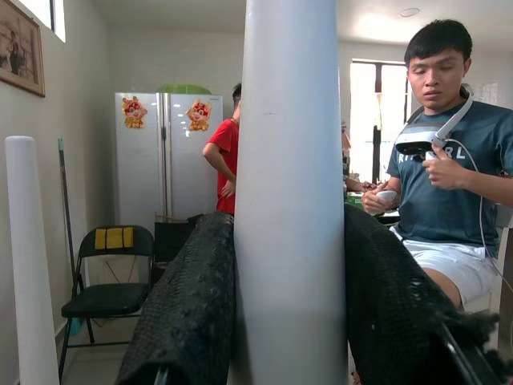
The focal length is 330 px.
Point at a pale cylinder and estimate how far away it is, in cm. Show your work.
Position in the image: (289, 208)
Opposite edges: (236, 192), (342, 192)
Size in pixels = 342 - 236 = 106 px
Real size ≈ 2.8 cm
Depth = focal length * real size / size in pixels = 330 * 2.8 / 106 = 8.7 cm
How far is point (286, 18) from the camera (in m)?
0.085
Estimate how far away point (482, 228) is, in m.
1.116
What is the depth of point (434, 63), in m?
1.054
